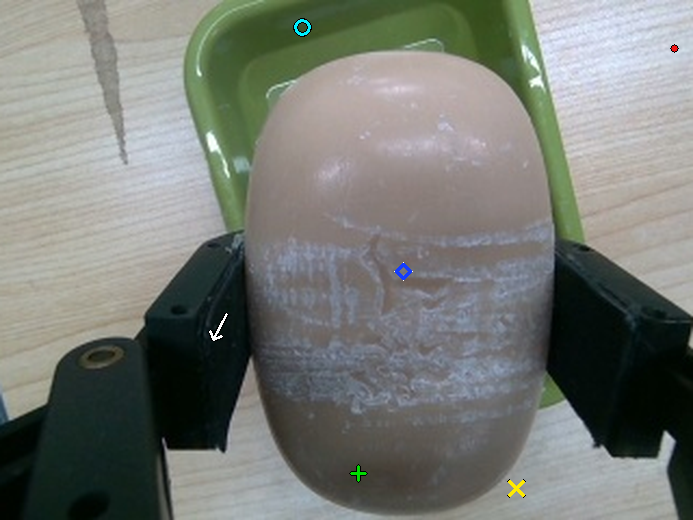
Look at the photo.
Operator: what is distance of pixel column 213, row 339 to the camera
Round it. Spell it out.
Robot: seven centimetres
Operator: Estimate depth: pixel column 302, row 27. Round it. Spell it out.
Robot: thirteen centimetres
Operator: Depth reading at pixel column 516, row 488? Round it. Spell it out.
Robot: seventeen centimetres
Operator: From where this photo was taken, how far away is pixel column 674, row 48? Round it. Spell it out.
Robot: fifteen centimetres
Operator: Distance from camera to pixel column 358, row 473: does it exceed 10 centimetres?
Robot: no
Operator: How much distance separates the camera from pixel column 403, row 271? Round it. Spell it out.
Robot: seven centimetres
